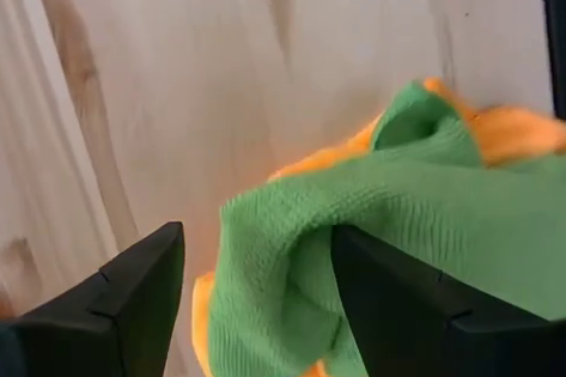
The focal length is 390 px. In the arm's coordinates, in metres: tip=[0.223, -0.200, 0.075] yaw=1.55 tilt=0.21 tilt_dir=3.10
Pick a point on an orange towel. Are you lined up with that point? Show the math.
Orange towel: pixel (516, 134)
Where the gripper would land: (262, 240)
Offset right in the image: about 0.119 m
Offset up in the image: about 0.027 m
Image right, in the arm's axes = (cos(yaw), sin(yaw)) = (cos(1.55), sin(1.55)) = (0.021, 1.000)
Image up, in the arm's axes = (-sin(yaw), cos(yaw)) = (-1.000, 0.021)
Move = offset right * image right + offset up * image up = 0.119 * (0.021, 1.000) + 0.027 * (-1.000, 0.021) = (-0.025, 0.120) m
New position = tip + move = (0.223, -0.200) + (-0.025, 0.120) = (0.198, -0.080) m
Distance to move = sqrt((-0.025)^2 + 0.120^2) = 0.123 m
Lined up (within 0.02 m)? 0.123 >= 0.02, so no
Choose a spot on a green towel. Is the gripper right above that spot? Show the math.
Green towel: pixel (505, 225)
Where the gripper would land: (262, 240)
Offset right in the image: about 0.079 m
Offset up in the image: about 0.001 m
Image right, in the arm's axes = (cos(yaw), sin(yaw)) = (cos(1.55), sin(1.55)) = (0.021, 1.000)
Image up, in the arm's axes = (-sin(yaw), cos(yaw)) = (-1.000, 0.021)
Move = offset right * image right + offset up * image up = 0.079 * (0.021, 1.000) + 0.001 * (-1.000, 0.021) = (0.001, 0.079) m
New position = tip + move = (0.223, -0.200) + (0.001, 0.079) = (0.224, -0.121) m
Distance to move = sqrt(0.001^2 + 0.079^2) = 0.079 m
Lined up (within 0.02 m)? 0.079 >= 0.02, so no
